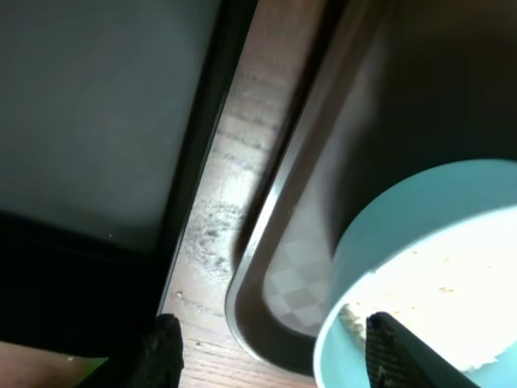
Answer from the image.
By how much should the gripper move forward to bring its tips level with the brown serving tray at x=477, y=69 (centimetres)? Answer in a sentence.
Along the tool axis, the brown serving tray at x=477, y=69 sits beyond the tool tip by 5.7 cm.
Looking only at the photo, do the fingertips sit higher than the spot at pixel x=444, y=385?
Yes.
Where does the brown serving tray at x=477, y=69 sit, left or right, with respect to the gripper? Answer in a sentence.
To line up with the brown serving tray at x=477, y=69, the gripper must shift right.
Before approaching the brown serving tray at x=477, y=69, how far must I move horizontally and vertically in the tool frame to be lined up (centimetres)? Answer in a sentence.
In the gripper's frame, pointing the fingers straight at the brown serving tray at x=477, y=69 calls for a shift of 6.5 cm to the right and 5.4 cm up.
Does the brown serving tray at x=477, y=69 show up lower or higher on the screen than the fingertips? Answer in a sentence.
In the picture, the brown serving tray at x=477, y=69 appears higher than the fingertips.
